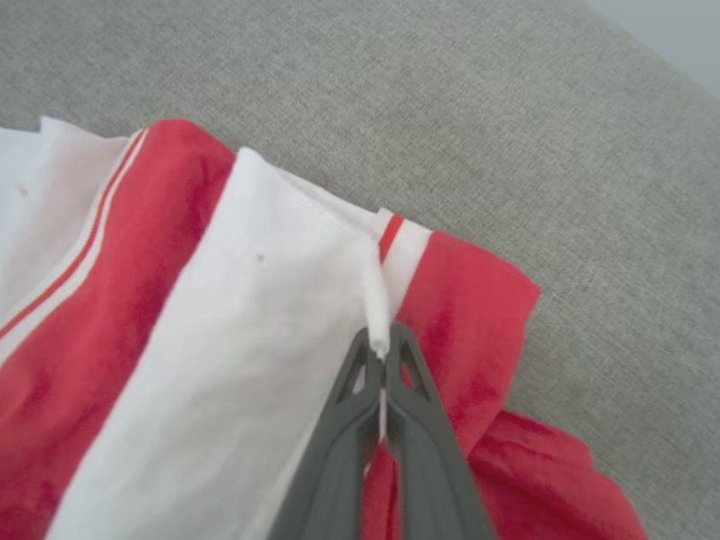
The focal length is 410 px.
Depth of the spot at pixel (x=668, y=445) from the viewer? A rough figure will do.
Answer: 14 cm
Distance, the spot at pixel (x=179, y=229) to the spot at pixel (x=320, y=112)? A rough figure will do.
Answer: 8 cm
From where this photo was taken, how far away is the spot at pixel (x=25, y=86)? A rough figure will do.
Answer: 16 cm
